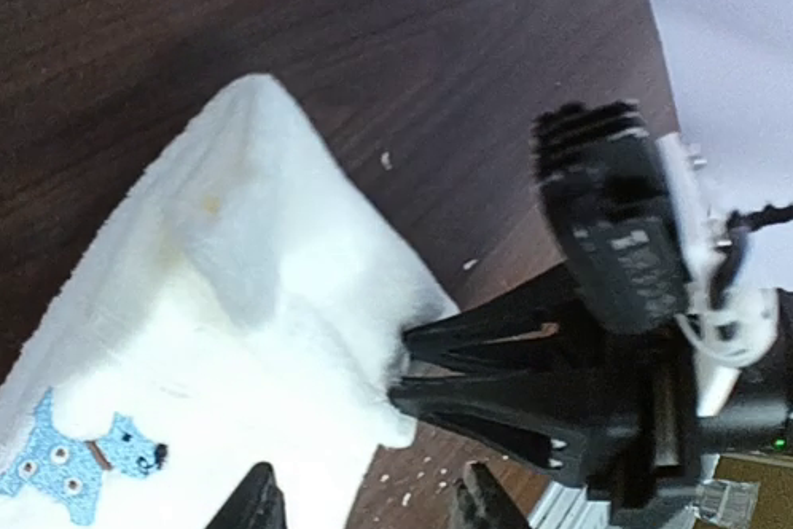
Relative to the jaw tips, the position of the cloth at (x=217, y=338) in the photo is higher.
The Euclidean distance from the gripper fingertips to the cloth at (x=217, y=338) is 3 inches.
